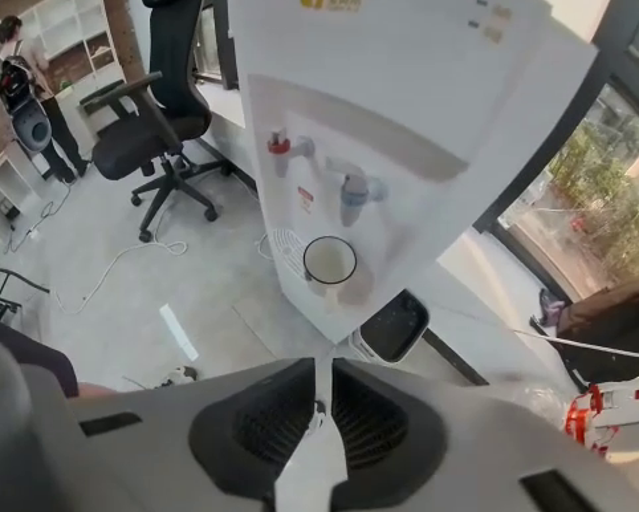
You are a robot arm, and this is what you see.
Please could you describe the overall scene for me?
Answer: This looks like an indoor workspace with a pale grey floor, seen from above a gripper. A white water dispenser stands in the middle with a cup on its ledge, and a wheeled chair is to its left. Someone stands near white shelves in the background, while windows on the right show greenery outside.
closer to camera: the blue tap near (355,195) or the surface at (290,401)?
Answer: surface at (290,401)
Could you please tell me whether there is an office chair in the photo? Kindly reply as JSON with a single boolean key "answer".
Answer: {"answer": true}
Not the pixel distance, the real one: how far is the blue tap near (355,195) from the surface at (497,155) (centimetres)?
Answer: 11.0
Is the surface at (155,303) nearer the camera than the surface at (497,155) is?
Answer: no
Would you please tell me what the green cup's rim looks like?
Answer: The cup is whitish, with a dark rim.
